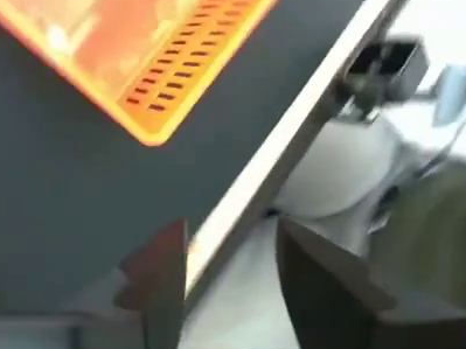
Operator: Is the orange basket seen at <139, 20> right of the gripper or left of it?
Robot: left
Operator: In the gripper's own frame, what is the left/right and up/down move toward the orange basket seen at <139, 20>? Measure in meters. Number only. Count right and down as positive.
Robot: [-0.04, -0.06]
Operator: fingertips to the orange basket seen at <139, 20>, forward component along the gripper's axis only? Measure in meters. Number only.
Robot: 0.13
